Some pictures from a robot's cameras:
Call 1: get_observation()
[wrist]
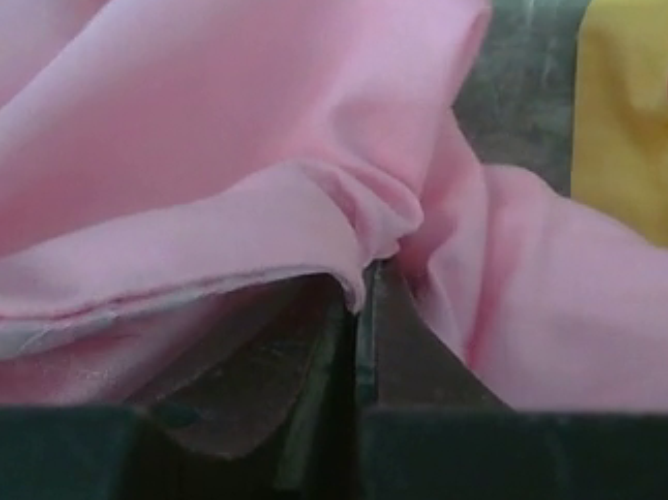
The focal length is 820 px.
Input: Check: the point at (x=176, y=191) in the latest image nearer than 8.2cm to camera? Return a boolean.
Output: False
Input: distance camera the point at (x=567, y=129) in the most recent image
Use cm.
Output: 28cm.
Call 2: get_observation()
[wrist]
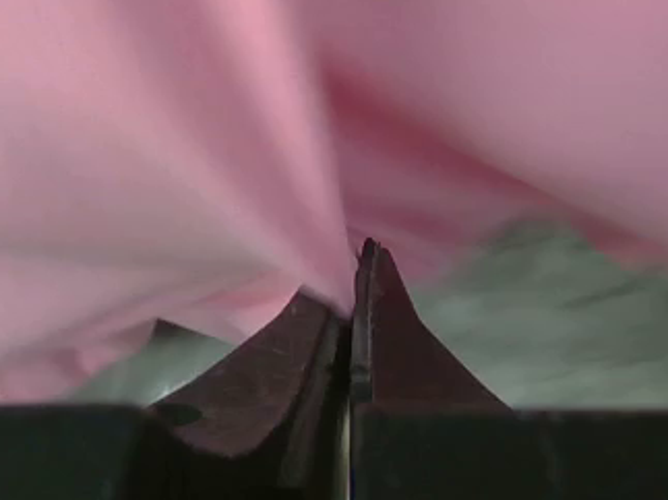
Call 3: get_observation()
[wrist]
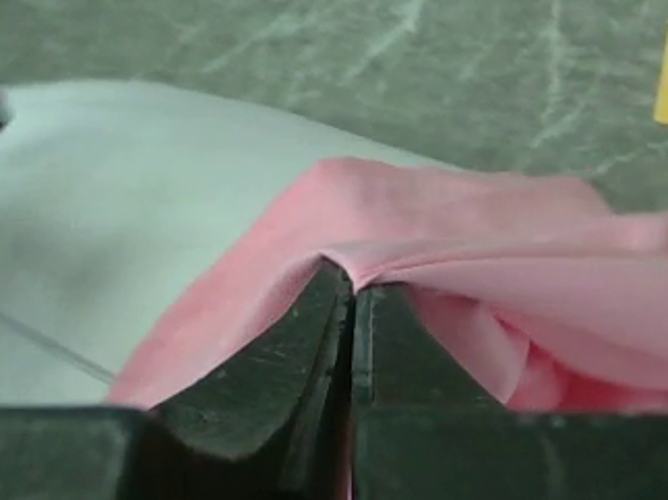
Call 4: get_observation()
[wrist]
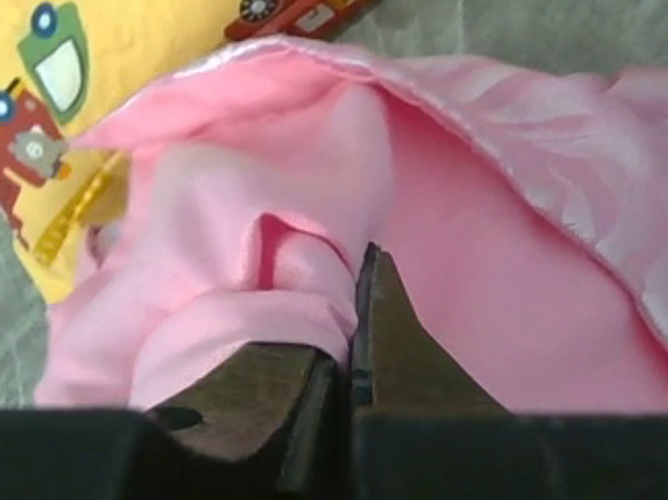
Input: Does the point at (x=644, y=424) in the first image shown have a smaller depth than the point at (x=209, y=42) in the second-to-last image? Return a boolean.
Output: True
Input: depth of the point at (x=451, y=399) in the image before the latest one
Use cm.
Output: 8cm.
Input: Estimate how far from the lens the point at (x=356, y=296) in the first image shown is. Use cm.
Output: 12cm.
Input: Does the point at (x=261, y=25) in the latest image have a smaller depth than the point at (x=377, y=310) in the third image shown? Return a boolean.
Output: False
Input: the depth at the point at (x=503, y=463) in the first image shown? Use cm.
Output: 3cm.
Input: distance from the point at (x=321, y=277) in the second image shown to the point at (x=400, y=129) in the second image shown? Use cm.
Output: 13cm.
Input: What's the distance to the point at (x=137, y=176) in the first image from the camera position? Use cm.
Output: 17cm.
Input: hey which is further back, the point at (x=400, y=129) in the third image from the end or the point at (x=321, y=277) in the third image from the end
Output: The point at (x=400, y=129) in the third image from the end.
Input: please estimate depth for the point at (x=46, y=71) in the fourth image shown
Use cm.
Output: 43cm.
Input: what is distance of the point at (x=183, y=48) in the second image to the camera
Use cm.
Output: 23cm.
